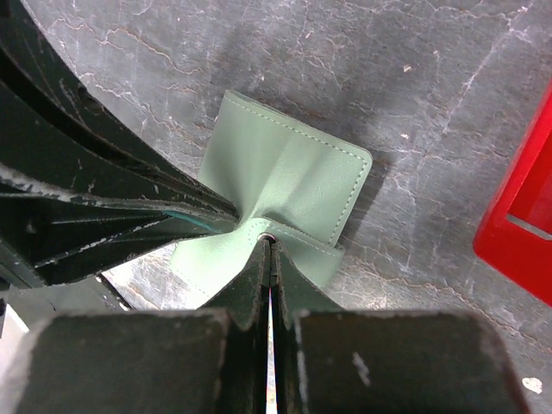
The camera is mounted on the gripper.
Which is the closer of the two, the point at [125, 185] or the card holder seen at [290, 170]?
the point at [125, 185]
